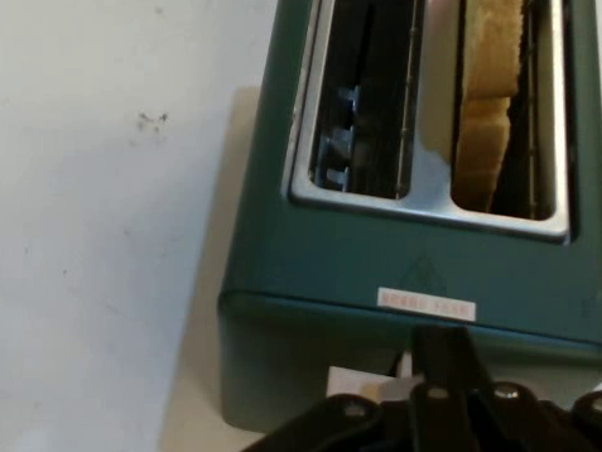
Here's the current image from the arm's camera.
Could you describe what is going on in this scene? A dark green toaster with a silver-coloured top frame sits on a pale surface. Bread is in the right slot while the left slot looks empty. Part of a black gripper shows at the bottom of the view.
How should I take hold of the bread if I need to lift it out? Gently, without squashing it.
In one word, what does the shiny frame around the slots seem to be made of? Metal
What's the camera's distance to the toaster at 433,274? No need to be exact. 9in
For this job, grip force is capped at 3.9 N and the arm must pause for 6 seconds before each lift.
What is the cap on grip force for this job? The grip force is capped at 3.9 N.
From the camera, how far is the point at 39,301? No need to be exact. 15in
